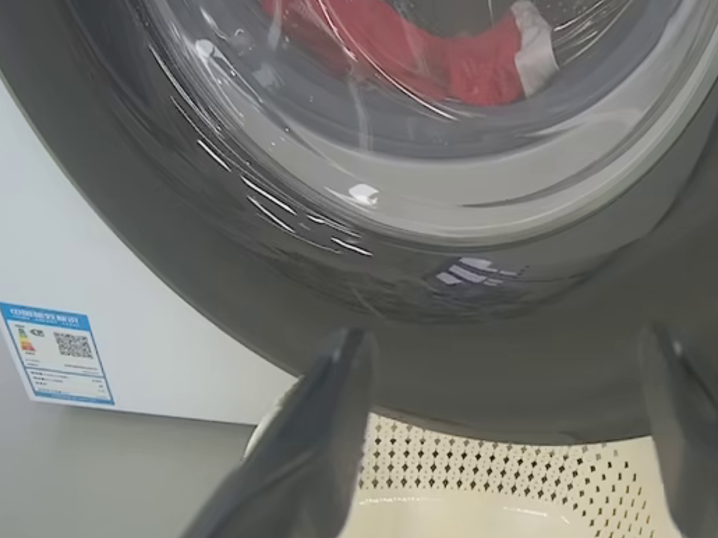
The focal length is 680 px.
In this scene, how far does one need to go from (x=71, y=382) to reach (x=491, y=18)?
1.482 ft

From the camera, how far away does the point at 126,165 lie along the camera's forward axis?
1.393 feet

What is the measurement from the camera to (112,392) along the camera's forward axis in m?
0.626

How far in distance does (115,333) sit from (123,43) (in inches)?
9.96

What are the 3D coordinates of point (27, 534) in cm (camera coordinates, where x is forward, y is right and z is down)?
(57.8, -25.1, 20.6)

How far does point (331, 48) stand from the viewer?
0.470 m

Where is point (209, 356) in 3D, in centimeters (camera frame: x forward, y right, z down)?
(57.6, -11.4, 7.1)

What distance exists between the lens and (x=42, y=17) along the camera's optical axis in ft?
1.283

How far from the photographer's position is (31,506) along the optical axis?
0.597m

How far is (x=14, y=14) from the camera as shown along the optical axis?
390 millimetres

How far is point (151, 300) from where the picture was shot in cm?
54.7

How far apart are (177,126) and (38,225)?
6.36 inches

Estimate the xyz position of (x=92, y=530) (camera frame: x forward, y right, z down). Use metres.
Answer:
(0.580, -0.204, 0.206)

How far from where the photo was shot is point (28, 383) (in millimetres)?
636

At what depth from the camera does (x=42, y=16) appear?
390mm

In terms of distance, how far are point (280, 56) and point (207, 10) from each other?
0.048m
